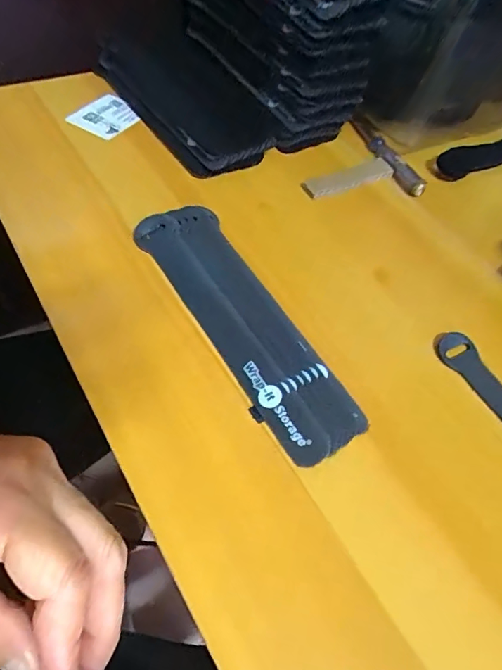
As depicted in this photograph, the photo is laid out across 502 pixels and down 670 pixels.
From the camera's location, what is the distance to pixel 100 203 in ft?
1.116

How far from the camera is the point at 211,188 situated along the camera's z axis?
37.2cm

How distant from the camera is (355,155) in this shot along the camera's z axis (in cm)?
42.7

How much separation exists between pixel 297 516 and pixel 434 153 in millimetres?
379

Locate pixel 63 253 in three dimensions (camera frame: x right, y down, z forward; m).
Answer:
(-0.126, -0.055, 0.307)

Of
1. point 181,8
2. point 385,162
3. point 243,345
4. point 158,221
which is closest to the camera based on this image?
point 243,345

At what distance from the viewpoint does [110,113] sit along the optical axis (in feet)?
1.378

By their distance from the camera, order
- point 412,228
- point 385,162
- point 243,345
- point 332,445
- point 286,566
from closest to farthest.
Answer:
point 286,566, point 332,445, point 243,345, point 412,228, point 385,162

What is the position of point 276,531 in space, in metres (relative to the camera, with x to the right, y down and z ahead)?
(0.013, 0.096, 0.225)

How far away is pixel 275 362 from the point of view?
10.68 inches

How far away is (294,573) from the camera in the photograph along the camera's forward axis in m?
0.216

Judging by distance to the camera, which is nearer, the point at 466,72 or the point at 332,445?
the point at 332,445

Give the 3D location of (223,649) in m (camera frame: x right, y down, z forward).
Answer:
(-0.011, 0.132, 0.192)

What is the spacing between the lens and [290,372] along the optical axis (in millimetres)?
267

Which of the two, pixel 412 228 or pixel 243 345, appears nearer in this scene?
pixel 243 345

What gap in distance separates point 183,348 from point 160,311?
0.103 feet

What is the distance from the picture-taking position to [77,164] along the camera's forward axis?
36.7 centimetres

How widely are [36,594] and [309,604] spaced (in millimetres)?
121

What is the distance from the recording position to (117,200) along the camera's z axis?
0.345 m

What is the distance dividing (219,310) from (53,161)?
19.9 cm

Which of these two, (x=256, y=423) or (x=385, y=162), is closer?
(x=256, y=423)

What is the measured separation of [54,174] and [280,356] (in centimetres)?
23.5

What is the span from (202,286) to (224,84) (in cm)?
29.6
